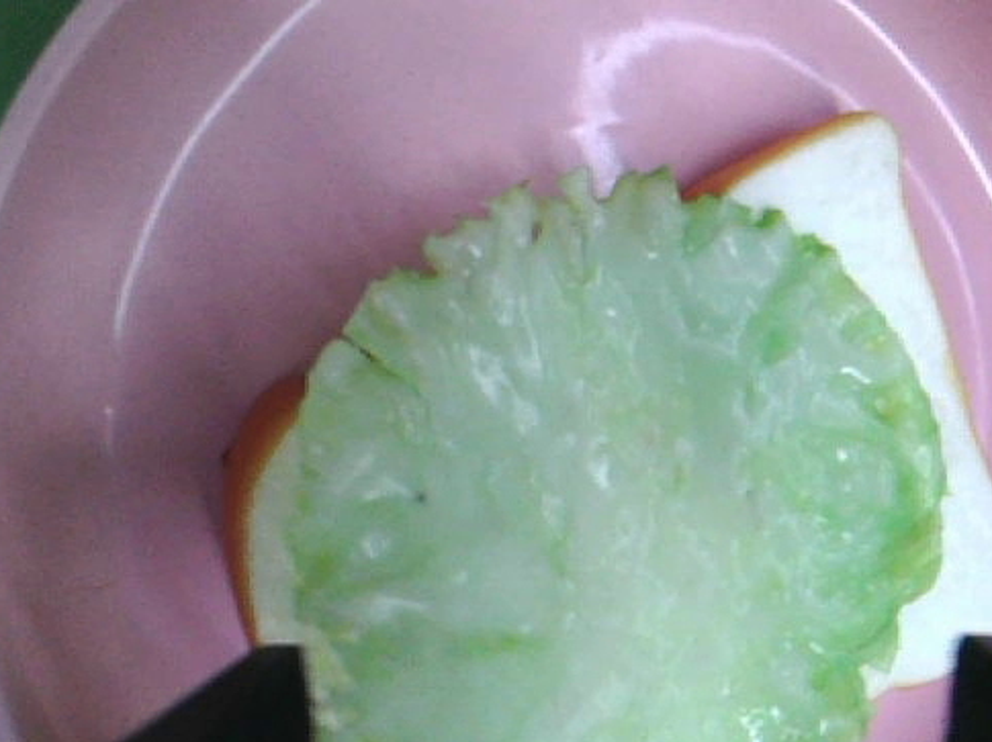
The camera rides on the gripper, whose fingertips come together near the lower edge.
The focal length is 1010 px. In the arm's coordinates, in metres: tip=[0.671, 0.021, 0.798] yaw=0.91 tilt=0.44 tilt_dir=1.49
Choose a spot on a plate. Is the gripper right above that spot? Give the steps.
Plate: at (207, 172)
Spot straight below the gripper: (536, 624)
Offset right in the image ≈ -0.043 m
Offset up in the image ≈ 0.065 m
Image right, in the arm's axes = (cos(yaw), sin(yaw)) = (cos(0.91), sin(0.91)) = (0.614, 0.790)
Image up, in the arm's axes = (-sin(yaw), cos(yaw)) = (-0.790, 0.614)
Move = offset right · image right + offset up · image up = -0.043 · (0.614, 0.790) + 0.065 · (-0.790, 0.614) = (-0.078, 0.006) m
Target = tip + move = (0.671, 0.021) + (-0.078, 0.006) = (0.593, 0.027) m
Distance to move = √((-0.078)² + 0.006²) = 0.078 m
Lined up (within 0.02 m)? 0.078 ≥ 0.02, so no
